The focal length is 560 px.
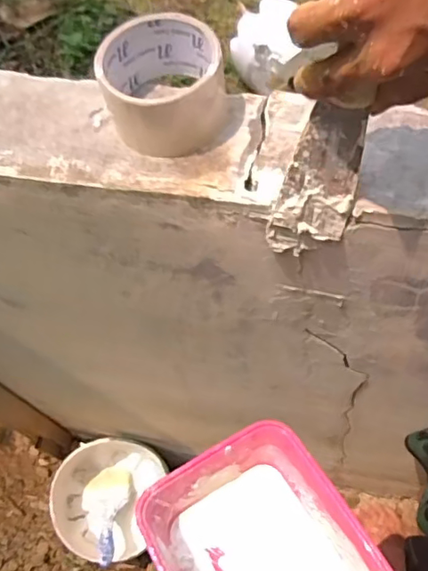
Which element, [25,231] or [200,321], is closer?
[25,231]

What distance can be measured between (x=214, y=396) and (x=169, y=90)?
44.6 cm

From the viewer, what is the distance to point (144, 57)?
0.436 metres

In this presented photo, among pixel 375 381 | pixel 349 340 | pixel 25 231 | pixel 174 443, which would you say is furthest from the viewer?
pixel 174 443

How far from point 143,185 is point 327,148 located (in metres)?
0.133

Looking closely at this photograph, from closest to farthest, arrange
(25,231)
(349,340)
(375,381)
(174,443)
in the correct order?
1. (25,231)
2. (349,340)
3. (375,381)
4. (174,443)

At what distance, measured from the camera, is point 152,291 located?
52.5 centimetres

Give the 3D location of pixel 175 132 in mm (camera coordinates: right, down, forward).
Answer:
(-28, -113, 428)

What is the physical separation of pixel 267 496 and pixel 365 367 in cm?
23.2

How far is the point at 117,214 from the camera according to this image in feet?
1.420

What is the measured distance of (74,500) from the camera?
1.197 metres

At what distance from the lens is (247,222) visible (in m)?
0.406

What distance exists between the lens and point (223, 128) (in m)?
0.430

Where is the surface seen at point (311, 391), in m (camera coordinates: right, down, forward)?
(0.121, 0.132, 0.673)

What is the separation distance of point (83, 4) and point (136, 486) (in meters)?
1.599

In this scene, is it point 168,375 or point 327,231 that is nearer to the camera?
point 327,231

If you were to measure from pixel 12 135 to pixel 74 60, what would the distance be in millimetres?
1602

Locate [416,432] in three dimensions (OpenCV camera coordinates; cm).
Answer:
(26.7, 19.3, 70.5)

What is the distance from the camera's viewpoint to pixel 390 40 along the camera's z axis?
10.09 inches

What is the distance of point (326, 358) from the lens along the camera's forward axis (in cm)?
58.1

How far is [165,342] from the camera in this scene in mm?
629

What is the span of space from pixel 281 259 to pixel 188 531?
21.1 centimetres

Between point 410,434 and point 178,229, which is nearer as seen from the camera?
point 178,229
